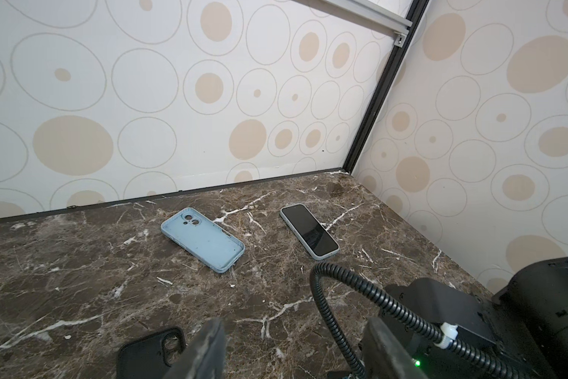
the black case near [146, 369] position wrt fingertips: Left 6.7 inches, then down 8.8 inches, then forward 4.6 inches.
